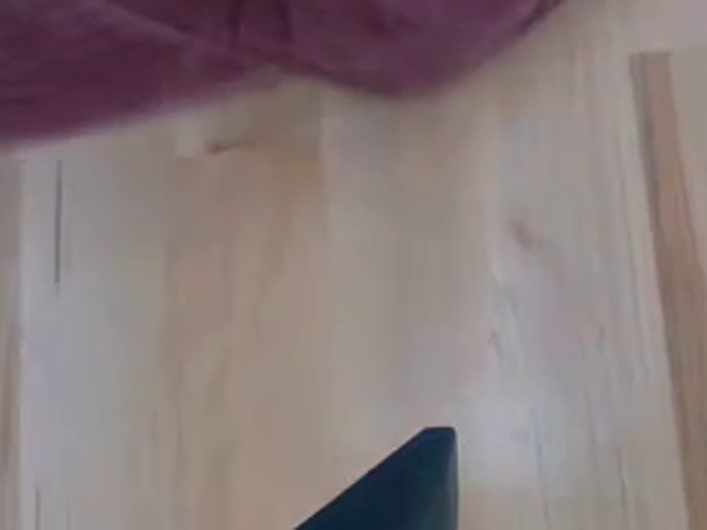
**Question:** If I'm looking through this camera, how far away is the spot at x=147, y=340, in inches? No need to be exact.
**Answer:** 10in

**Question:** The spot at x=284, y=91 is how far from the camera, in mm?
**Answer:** 247mm

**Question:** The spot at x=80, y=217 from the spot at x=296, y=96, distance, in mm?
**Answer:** 69mm

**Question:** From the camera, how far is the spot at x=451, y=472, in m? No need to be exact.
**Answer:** 0.09m

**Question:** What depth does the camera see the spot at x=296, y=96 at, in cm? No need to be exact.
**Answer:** 25cm

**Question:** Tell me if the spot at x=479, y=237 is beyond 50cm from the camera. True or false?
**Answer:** False

